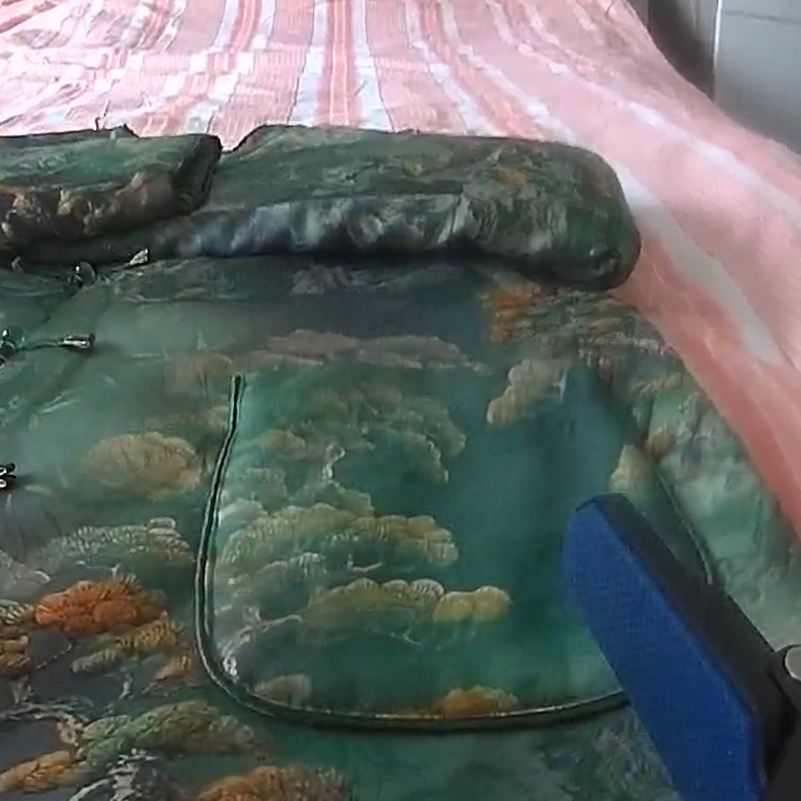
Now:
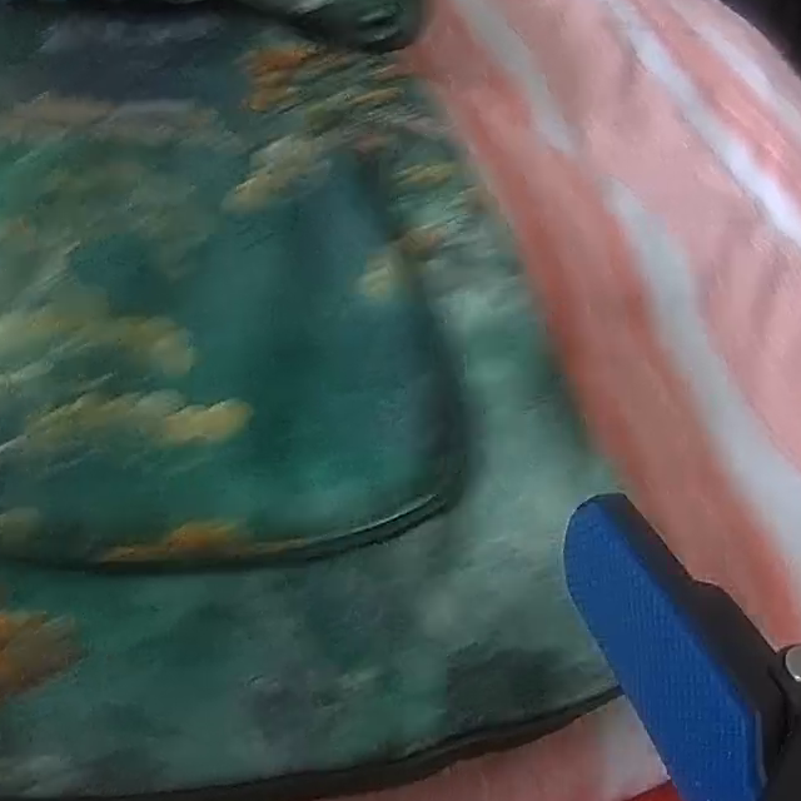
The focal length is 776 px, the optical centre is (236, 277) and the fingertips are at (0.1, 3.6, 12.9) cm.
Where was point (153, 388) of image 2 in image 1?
[419, 576]
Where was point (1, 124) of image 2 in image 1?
[261, 354]
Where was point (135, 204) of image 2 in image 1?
[396, 421]
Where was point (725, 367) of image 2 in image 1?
out of view
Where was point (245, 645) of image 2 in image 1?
[509, 796]
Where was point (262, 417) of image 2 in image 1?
[523, 599]
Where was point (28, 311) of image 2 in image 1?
[300, 508]
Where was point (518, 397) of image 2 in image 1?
[753, 565]
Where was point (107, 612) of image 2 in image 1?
[376, 766]
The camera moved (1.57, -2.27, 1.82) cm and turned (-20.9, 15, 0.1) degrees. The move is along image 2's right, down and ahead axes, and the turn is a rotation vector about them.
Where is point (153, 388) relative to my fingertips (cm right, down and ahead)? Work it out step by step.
In image 1: (419, 576)
Lens distortion: too large to triangulate
Estimated depth: about 18.4 cm
Right of the camera = (x - centre x) * depth / focal length = (153 - 236) * 18.4 / 776 = -2.0 cm
Down from the camera = (y - centre y) * depth / focal length = (388 - 277) * 18.4 / 776 = 2.6 cm
From the fingertips = (right, down, depth) - fingertips = (-2.0, 2.6, 18.4) - (0.1, 3.6, 12.9) = (-2.1, -1.0, 5.5) cm
If I closed now, would that point be between the fingertips? no
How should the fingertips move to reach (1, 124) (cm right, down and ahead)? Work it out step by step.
In image 1: (261, 354)
Lens distortion: too large to triangulate
Estimated depth: about 25.6 cm
Right of the camera: about -8.1 cm
Down from the camera: about -5.3 cm
From the fingertips = (right, down, depth) - fingertips = (-8.1, -5.3, 25.6) - (0.1, 3.6, 12.9) = (-8.2, -8.9, 12.7) cm
If I closed now, would that point be between the fingertips? no
